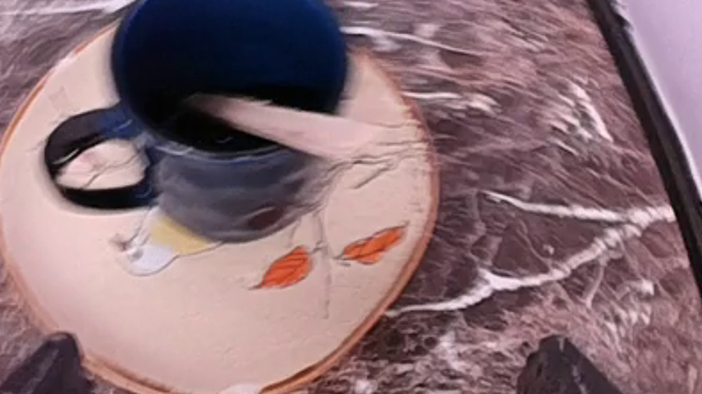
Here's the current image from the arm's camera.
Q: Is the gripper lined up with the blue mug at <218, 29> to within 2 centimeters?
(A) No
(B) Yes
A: (A)
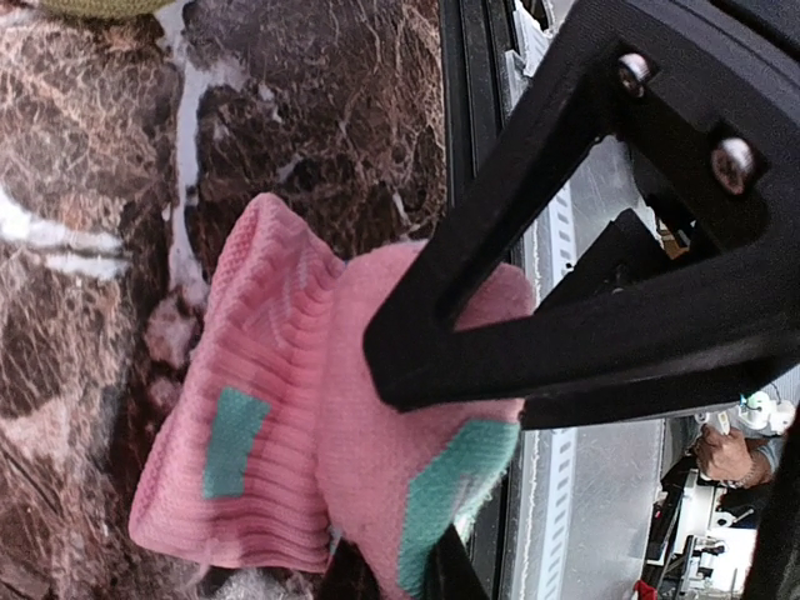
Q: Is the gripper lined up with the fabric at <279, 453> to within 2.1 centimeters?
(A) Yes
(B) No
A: (B)
